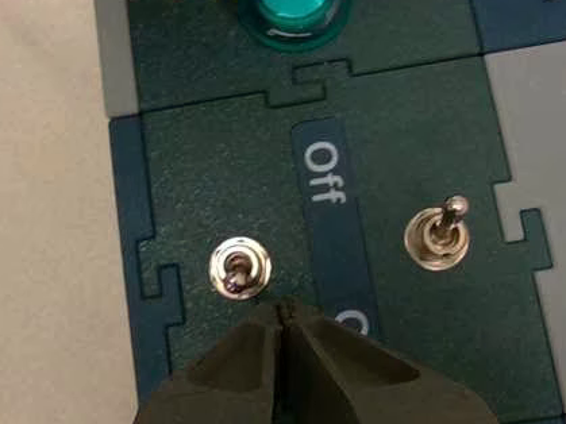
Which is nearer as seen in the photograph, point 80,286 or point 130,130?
point 130,130

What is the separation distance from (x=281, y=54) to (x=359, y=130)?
0.032m

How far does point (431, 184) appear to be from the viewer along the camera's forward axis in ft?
0.532

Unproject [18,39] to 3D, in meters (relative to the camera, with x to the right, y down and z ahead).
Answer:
(-0.128, -0.083, 0.270)

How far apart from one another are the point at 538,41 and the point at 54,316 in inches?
8.33

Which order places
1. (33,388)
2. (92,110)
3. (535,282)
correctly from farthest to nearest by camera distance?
(92,110)
(33,388)
(535,282)

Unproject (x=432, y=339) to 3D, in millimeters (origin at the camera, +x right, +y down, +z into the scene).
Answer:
(39, 34, 155)

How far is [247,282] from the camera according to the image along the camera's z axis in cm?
15.8

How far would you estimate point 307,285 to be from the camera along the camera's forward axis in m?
0.158

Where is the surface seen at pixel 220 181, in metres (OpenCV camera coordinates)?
(-0.018, -0.009, 0.164)

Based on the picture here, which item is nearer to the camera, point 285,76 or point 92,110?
point 285,76

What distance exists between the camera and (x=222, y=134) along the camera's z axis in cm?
16.6

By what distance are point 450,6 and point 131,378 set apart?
0.187m

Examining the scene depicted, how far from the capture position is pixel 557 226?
160mm

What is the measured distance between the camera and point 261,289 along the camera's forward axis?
0.517 feet

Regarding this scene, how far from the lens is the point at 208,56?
0.171 metres

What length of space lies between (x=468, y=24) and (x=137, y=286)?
121 mm

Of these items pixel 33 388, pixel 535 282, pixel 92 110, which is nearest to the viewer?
pixel 535 282

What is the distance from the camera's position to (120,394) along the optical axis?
23.9 centimetres

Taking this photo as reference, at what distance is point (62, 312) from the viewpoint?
0.805ft

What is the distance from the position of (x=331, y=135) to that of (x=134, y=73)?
2.44 inches

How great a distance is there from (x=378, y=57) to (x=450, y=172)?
3.9cm
